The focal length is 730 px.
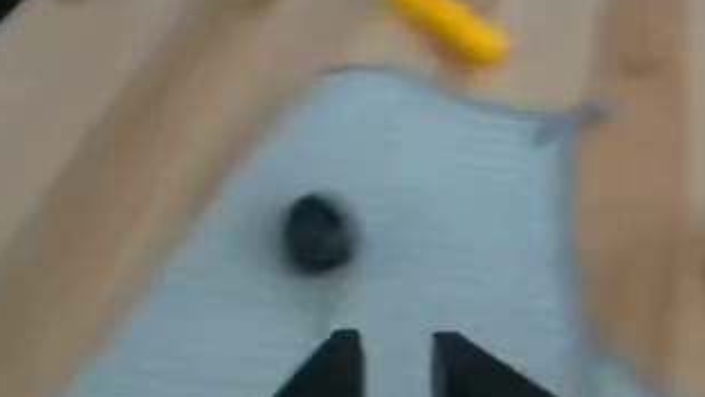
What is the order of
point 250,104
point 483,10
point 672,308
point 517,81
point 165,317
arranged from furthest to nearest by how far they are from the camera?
point 483,10 → point 517,81 → point 250,104 → point 672,308 → point 165,317

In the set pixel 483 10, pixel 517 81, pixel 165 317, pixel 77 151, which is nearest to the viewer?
pixel 165 317

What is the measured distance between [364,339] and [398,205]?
0.05m

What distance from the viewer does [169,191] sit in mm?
246

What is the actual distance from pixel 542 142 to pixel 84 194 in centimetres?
16.4

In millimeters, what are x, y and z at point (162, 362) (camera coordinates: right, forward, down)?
(-52, 199, 45)

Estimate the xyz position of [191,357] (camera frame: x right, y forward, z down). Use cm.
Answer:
(-4.5, 20.1, 4.4)

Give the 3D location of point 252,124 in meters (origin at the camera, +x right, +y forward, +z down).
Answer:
(-0.037, 0.269, -0.027)

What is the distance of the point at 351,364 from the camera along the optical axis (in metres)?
0.09

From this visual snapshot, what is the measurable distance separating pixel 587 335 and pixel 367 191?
8.4 centimetres

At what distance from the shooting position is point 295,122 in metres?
0.26

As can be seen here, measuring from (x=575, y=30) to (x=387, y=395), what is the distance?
198mm

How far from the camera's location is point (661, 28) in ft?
1.08

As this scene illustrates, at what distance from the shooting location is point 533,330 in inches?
8.65

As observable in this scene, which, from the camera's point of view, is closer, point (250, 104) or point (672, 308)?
point (672, 308)

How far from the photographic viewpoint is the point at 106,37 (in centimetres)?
29.5

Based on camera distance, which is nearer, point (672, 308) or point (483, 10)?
point (672, 308)

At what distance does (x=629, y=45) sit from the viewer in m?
0.32

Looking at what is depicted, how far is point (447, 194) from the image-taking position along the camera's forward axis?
9.84 inches

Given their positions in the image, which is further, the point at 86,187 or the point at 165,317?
the point at 86,187

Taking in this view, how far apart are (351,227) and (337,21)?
124 millimetres

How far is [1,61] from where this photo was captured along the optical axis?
0.922 ft

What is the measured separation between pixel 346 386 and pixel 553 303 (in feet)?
0.52
